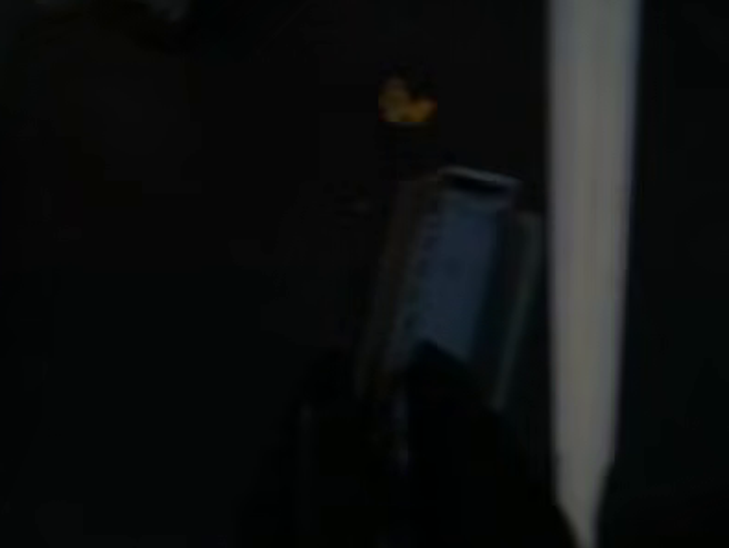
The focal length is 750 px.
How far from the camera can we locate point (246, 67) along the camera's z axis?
0.541m

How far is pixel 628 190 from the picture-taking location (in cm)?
64.2

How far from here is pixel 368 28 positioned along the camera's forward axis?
54.4 cm

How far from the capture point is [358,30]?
1.783ft

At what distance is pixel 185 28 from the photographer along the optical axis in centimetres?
52.1

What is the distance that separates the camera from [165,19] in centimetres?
51.6

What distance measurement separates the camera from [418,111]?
0.579m

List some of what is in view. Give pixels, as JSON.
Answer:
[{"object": "pale vertical strip", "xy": [597, 179]}]

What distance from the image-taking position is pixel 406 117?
1.898 ft

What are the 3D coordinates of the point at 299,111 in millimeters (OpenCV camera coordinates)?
(-51, -125, 562)
